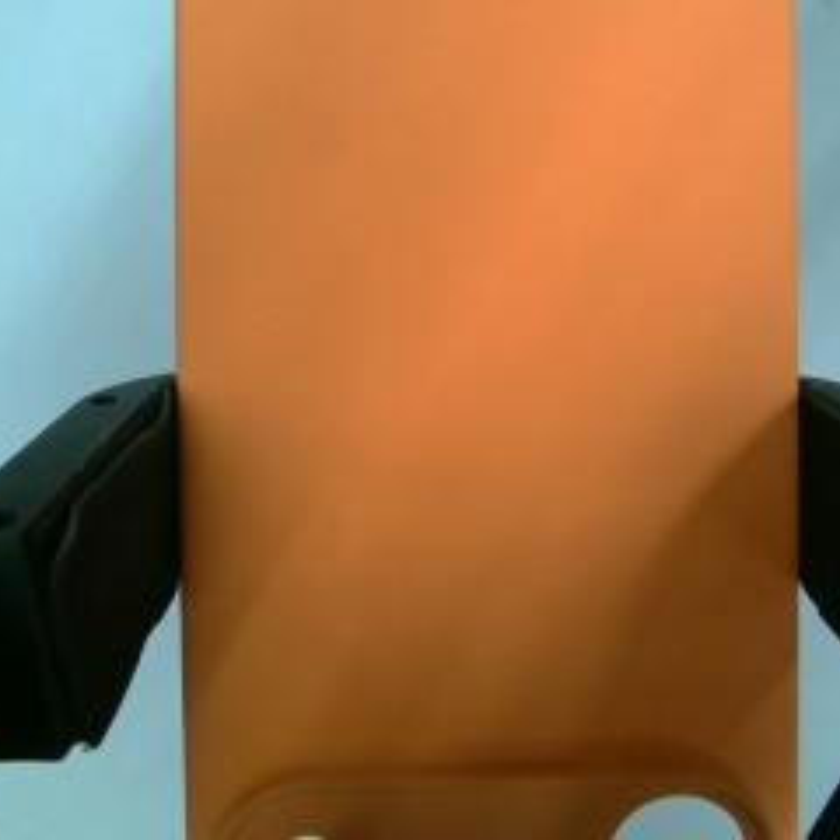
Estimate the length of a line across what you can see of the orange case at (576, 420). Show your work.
Real span ≈ 6.8 cm
Edge pixels: (187, 420), (792, 420)
Span in the image = 792 - 187 = 605 px
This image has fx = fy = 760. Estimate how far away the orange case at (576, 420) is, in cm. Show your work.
Distance from the camera = focal length × real span / span in the image = 760 × 6.8 / 605 = 8.5 cm
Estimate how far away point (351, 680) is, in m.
0.084
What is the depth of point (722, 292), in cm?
8.5
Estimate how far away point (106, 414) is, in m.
0.081
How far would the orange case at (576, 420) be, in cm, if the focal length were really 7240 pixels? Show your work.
Distance from the camera = focal length × real span / span in the image = 7240 × 6.8 / 605 = 81.4 cm
